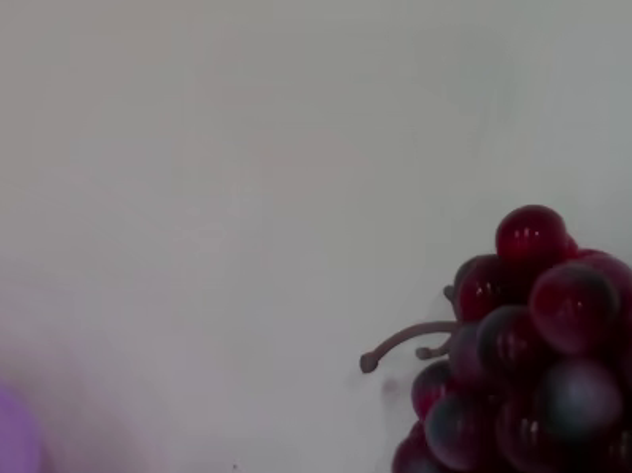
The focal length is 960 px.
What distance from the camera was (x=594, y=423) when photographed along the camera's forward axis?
8.12 inches

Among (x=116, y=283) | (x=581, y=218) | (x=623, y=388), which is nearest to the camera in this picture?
(x=623, y=388)

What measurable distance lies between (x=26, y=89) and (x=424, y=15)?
0.168 metres

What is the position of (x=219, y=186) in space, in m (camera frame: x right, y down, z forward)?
(-0.035, -0.018, 0.352)

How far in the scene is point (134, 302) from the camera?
33.7 centimetres

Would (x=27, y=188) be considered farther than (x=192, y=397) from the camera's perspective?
Yes

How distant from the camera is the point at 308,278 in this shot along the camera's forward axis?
1.050ft

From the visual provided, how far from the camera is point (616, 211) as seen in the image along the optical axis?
297mm

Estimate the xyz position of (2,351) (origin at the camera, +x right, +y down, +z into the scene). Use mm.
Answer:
(-108, 40, 345)

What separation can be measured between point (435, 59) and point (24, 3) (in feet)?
0.642

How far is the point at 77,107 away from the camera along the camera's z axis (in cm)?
39.6

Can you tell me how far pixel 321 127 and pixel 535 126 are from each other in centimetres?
7.8

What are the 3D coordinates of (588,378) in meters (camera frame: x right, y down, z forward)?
(0.060, 0.031, 0.208)

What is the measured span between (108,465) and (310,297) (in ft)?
0.270

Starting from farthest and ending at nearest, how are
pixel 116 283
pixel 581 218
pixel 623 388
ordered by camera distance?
1. pixel 116 283
2. pixel 581 218
3. pixel 623 388

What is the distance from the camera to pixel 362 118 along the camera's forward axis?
0.347m

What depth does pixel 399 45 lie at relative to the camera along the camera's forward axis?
0.359 m

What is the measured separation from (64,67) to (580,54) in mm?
211

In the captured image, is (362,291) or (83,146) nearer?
(362,291)

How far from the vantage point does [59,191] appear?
37.5 cm

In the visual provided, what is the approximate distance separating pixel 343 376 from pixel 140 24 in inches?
7.47

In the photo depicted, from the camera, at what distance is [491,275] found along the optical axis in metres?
0.239

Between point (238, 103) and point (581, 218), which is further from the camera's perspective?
point (238, 103)
